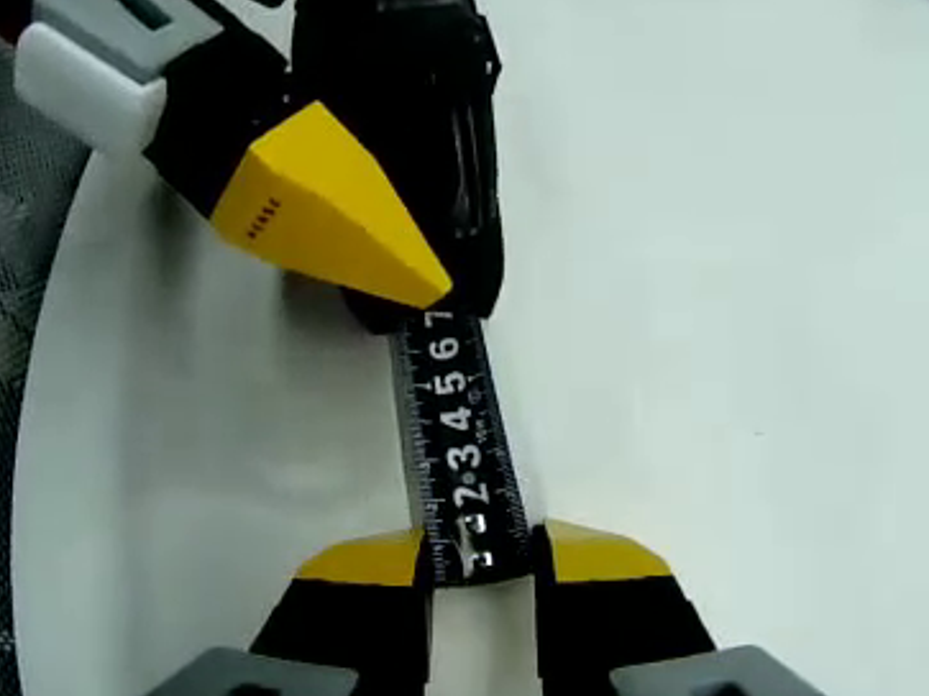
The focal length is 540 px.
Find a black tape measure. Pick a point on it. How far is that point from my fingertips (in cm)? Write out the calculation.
Where the fingertips would meet: pixel (483, 522), depth ≈ 12.5 cm
Black tape measure: pixel (459, 464), depth ≈ 12.3 cm
Ahead = object depth - fingertip depth = 12.3 - 12.5 = -0.2 cm
Right of the fingertips ≈ -0.6 cm
Down from the fingertips ≈ -1.7 cm
Total distance = √(ahead² + right² + down²) = √((-0.2)² + (-0.6)² + (-1.7)²) = 1.8 cm
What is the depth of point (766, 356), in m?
0.143
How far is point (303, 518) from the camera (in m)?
0.129
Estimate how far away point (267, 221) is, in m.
0.097
